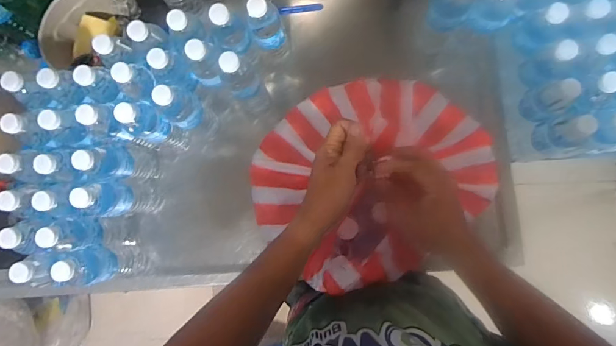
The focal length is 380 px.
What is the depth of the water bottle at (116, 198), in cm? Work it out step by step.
Opposite edges: (68, 202), (161, 193)
Actual size ~ 16.8 cm
Apparent size = sqrt((161 - 68)**2 + (202 - 193)**2) = 93 px
Depth = focal length * actual size / apparent size = 380 * 16.8 / 93 = 68.6 cm
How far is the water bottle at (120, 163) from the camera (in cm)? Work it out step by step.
Opposite edges: (70, 162), (158, 161)
Actual size ~ 16.1 cm
Apparent size = sqrt((158 - 70)**2 + (162 - 161)**2) = 88 px
Depth = focal length * actual size / apparent size = 380 * 16.1 / 88 = 69.5 cm
